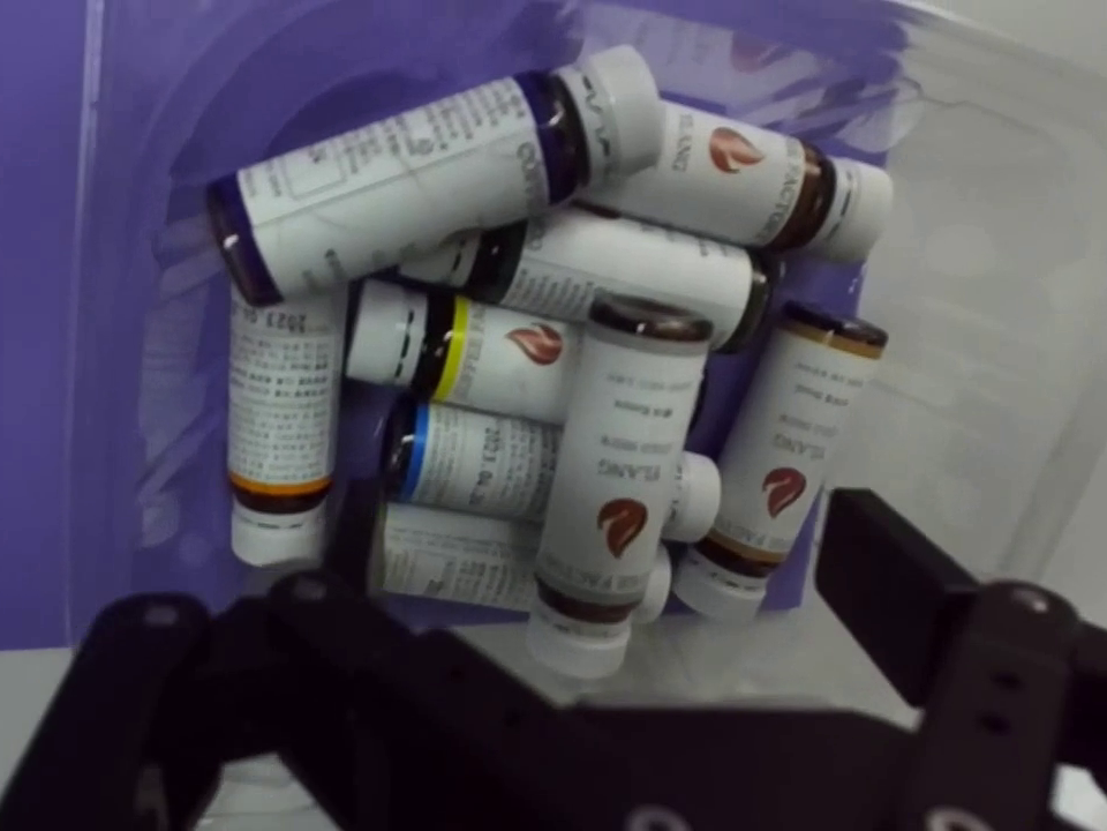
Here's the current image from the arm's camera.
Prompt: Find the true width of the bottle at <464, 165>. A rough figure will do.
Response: 2 cm

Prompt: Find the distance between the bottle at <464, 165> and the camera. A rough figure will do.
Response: 14 cm

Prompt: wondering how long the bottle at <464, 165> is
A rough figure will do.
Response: 8 cm

